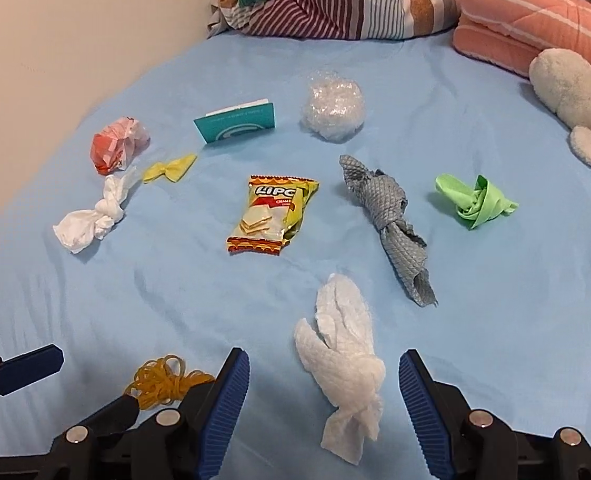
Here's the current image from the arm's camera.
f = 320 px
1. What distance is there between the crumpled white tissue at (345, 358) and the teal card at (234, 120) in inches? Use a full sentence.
From the crumpled white tissue at (345, 358) to the teal card at (234, 120) it is 11.5 inches.
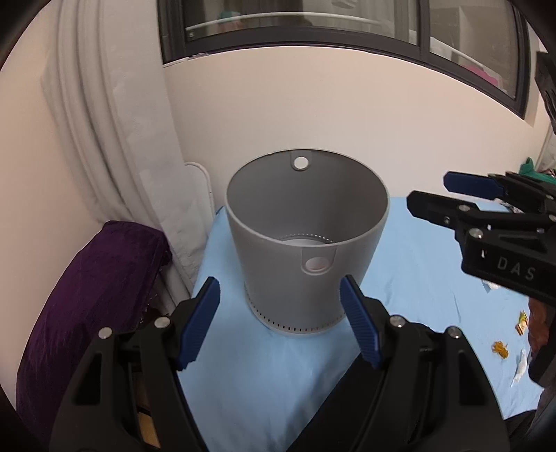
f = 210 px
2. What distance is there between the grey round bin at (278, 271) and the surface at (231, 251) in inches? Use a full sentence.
From the grey round bin at (278, 271) to the surface at (231, 251) it is 13.5 inches.
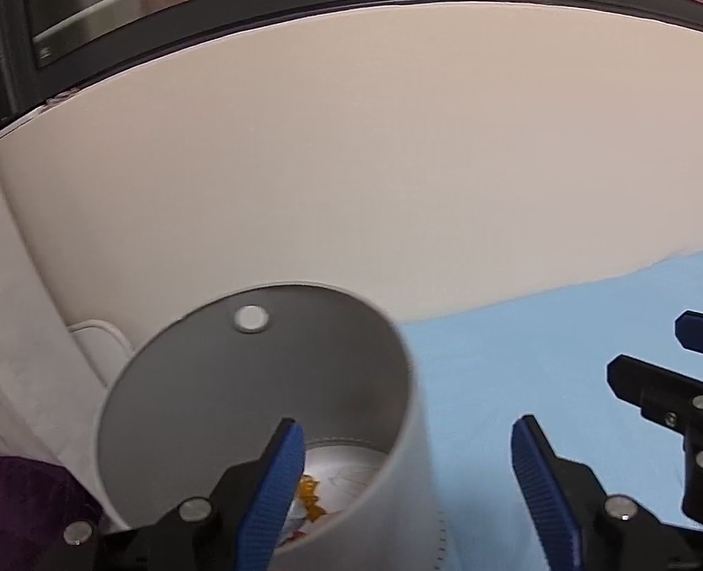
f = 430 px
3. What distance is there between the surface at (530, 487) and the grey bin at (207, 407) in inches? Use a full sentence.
From the surface at (530, 487) to the grey bin at (207, 407) it is 12.9 inches.
